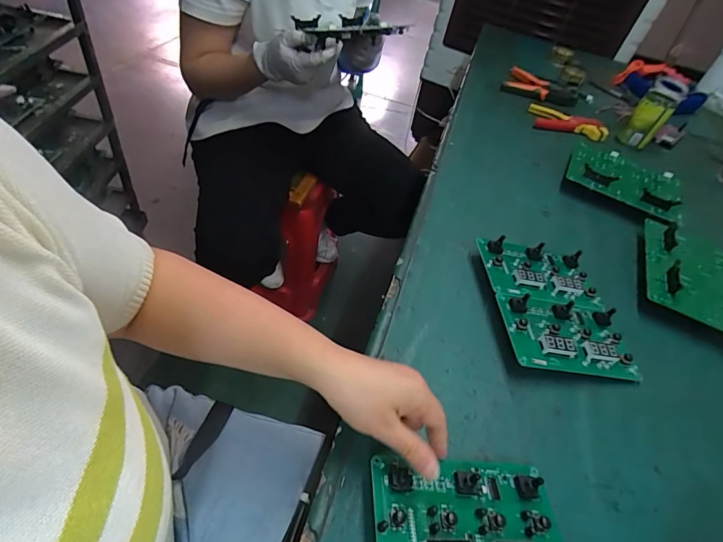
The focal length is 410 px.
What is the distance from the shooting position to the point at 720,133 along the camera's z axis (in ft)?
3.573

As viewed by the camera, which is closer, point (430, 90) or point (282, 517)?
point (282, 517)

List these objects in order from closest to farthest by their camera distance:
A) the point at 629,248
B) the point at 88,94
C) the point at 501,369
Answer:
the point at 501,369 → the point at 629,248 → the point at 88,94

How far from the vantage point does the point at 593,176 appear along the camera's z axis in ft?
2.416

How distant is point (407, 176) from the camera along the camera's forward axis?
1.024m

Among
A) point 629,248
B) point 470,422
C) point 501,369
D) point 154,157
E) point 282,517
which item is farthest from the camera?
point 154,157

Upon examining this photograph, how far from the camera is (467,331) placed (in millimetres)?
507

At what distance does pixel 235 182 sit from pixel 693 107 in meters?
1.187

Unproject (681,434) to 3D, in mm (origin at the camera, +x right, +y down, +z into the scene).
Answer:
(348, 178, 464)

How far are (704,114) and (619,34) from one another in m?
0.456

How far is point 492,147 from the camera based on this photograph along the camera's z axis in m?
0.813

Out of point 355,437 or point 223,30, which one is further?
point 223,30

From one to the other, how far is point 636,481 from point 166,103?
2344 millimetres

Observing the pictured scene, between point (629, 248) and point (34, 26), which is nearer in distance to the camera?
point (629, 248)

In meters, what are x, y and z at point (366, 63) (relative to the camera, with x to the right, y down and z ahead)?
(0.009, -0.434, 0.860)

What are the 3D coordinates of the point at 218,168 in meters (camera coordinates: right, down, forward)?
(-0.349, -0.249, 0.988)

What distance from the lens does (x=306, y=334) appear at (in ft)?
1.135

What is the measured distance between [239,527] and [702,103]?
1395 mm

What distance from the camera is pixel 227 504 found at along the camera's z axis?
1.270 ft

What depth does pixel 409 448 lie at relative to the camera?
0.327 metres

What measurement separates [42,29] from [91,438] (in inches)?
41.63

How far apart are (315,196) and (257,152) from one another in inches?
6.88

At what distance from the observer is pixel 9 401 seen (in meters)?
0.171
